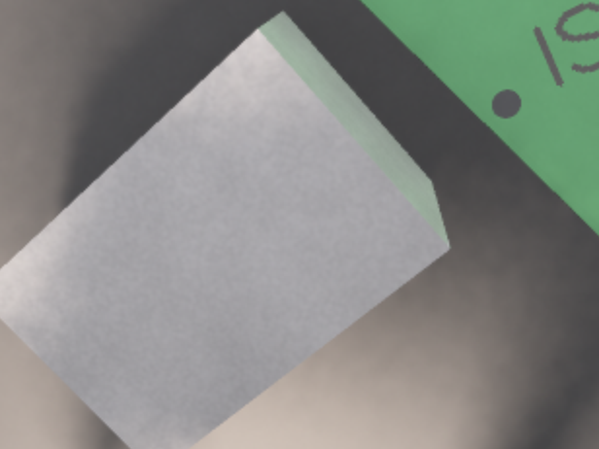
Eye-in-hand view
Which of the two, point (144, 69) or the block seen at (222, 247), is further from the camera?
point (144, 69)
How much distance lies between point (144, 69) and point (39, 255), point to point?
4 centimetres
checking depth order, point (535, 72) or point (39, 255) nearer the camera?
point (39, 255)
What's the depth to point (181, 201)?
11 centimetres
